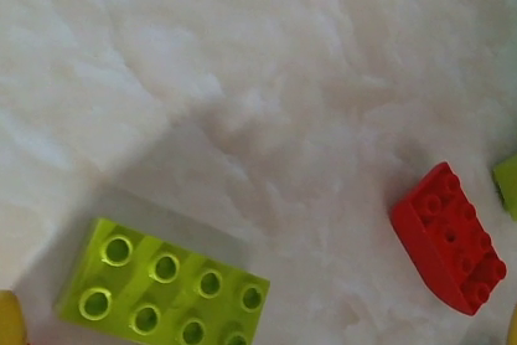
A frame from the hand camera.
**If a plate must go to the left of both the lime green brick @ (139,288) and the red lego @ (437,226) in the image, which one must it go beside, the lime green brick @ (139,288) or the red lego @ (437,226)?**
The lime green brick.

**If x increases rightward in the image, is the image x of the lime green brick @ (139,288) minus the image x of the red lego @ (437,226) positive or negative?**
Negative.

